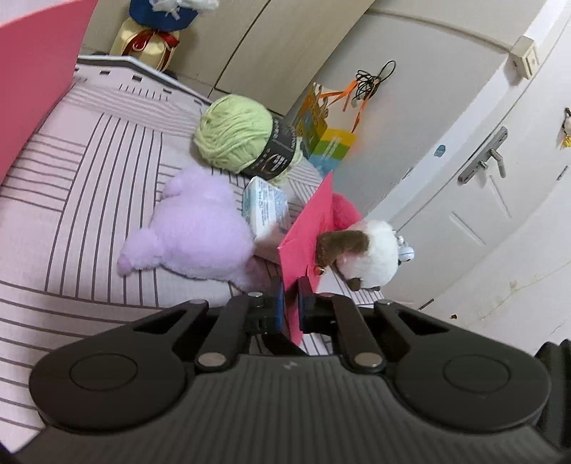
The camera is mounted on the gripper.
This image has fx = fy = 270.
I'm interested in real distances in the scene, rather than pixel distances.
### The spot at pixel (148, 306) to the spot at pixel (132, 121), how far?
About 203 mm

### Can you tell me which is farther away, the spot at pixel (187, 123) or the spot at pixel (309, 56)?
The spot at pixel (309, 56)

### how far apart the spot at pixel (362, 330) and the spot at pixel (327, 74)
About 1114 mm

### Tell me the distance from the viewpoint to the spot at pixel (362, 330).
About 76 mm

